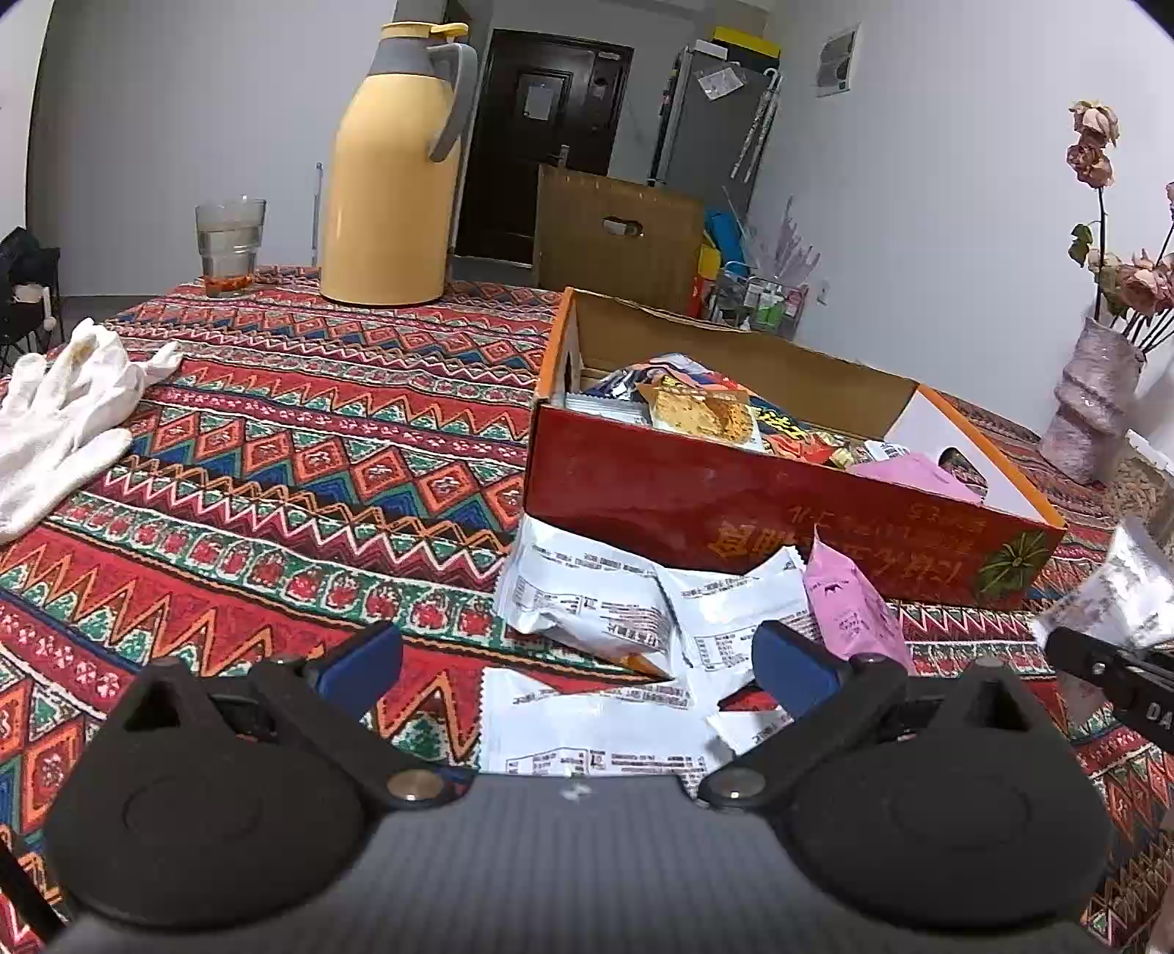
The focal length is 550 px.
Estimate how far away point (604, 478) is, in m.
0.23
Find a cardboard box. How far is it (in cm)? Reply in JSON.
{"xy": [609, 236], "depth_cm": 108.5}
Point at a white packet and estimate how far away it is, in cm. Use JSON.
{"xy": [569, 588], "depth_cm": 21.4}
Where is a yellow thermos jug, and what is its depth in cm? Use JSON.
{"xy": [397, 157], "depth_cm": 43.1}
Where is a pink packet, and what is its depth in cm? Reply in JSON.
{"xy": [853, 617], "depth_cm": 18.2}
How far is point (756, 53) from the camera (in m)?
2.23
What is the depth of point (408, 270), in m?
0.51
